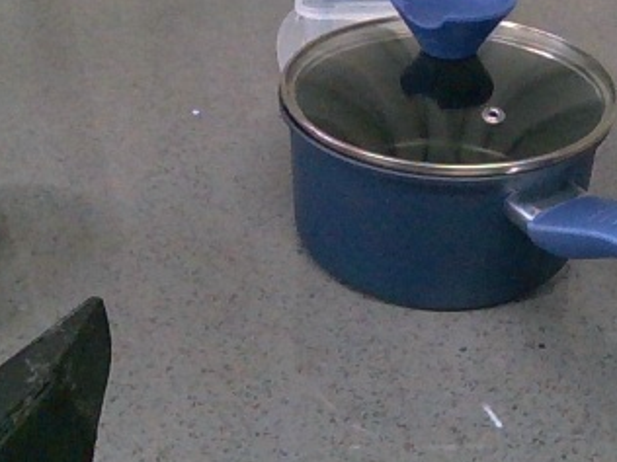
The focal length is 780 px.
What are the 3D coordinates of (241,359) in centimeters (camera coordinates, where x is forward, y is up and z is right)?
(36.1, -5.7, -3.0)

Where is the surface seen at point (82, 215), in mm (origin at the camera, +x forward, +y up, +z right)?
(455, 10, -129)

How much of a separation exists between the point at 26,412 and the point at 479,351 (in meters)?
0.297

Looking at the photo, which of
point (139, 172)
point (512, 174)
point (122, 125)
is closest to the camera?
point (512, 174)

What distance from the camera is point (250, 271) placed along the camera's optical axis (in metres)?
0.409

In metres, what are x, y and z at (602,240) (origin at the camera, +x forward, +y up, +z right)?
(0.280, -0.004, 0.107)

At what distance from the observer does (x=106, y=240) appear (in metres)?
0.434

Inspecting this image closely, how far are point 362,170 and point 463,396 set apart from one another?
0.106 m

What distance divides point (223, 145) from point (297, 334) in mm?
183

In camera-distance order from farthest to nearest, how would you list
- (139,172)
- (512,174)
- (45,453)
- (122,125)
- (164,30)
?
(164,30)
(122,125)
(139,172)
(512,174)
(45,453)

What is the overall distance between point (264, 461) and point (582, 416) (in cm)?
13.2

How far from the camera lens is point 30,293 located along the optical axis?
1.320 feet

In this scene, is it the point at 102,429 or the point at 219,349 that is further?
the point at 219,349

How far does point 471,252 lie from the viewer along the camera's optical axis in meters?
0.348

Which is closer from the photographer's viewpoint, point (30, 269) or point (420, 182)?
point (420, 182)

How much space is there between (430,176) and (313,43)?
0.129 m

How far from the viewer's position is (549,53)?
40.0 cm

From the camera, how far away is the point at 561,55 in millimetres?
395

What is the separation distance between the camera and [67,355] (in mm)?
90

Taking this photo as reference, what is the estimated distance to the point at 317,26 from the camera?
51.3cm

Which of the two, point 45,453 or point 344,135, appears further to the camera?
point 344,135

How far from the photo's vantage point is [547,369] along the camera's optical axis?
34.7 centimetres

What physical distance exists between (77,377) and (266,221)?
351mm
